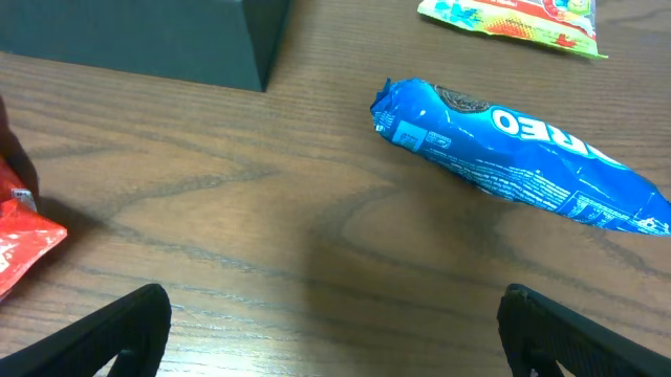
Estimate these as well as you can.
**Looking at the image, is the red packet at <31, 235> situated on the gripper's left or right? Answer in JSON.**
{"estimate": "left"}

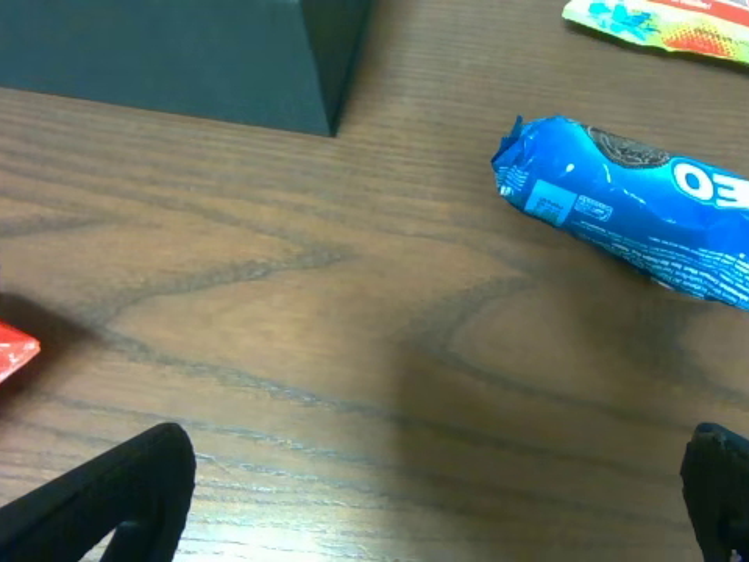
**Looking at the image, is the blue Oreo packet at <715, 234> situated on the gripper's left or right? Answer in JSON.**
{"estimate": "right"}

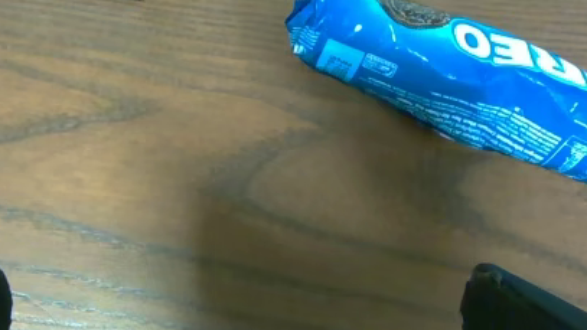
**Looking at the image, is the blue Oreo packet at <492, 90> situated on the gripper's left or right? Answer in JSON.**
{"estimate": "right"}

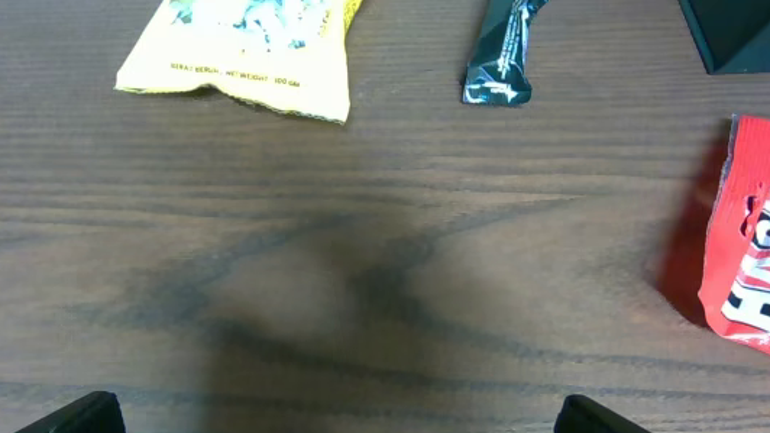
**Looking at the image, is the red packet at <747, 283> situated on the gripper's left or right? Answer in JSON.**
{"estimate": "right"}

